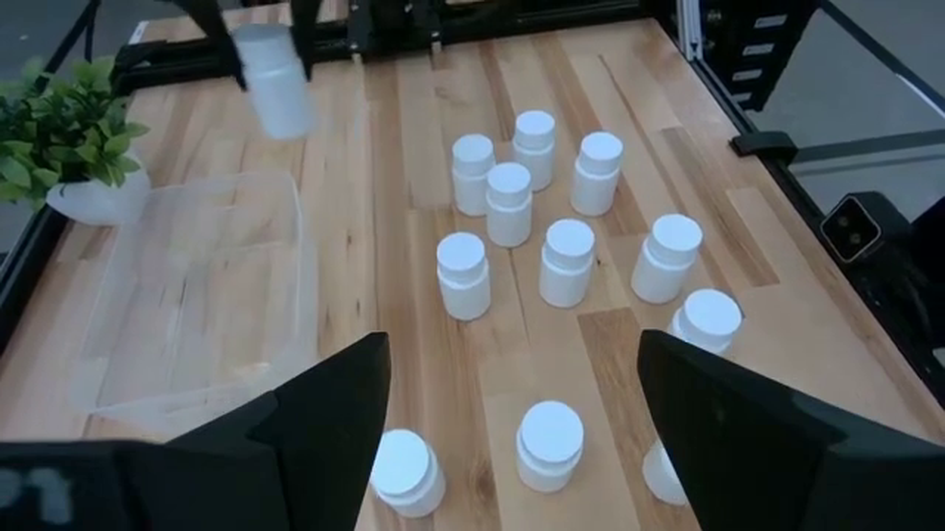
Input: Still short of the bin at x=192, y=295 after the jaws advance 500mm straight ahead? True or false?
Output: false
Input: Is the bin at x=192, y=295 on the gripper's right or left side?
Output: left
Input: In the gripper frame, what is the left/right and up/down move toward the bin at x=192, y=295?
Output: left 268mm; down 113mm
